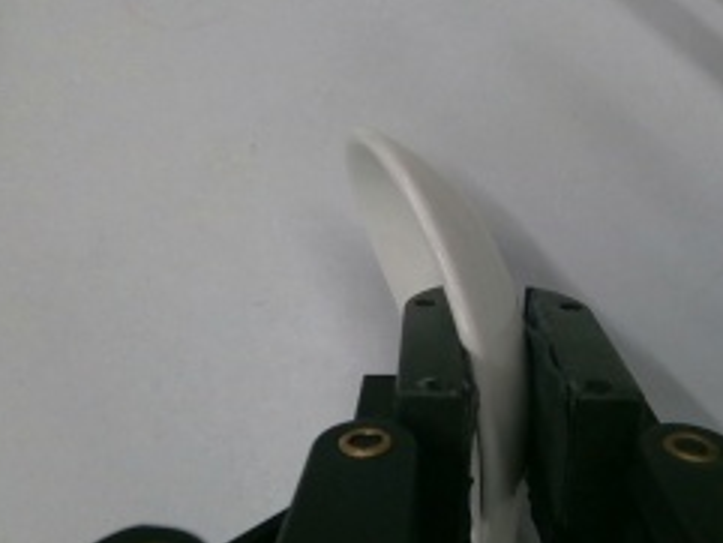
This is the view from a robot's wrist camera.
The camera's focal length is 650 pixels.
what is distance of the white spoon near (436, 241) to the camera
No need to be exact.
About 4 inches.
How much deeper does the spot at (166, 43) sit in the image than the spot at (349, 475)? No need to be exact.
About 4 inches.
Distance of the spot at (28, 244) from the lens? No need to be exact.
About 6 inches.
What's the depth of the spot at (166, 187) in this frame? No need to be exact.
About 6 inches.
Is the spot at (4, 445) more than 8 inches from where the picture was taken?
No.
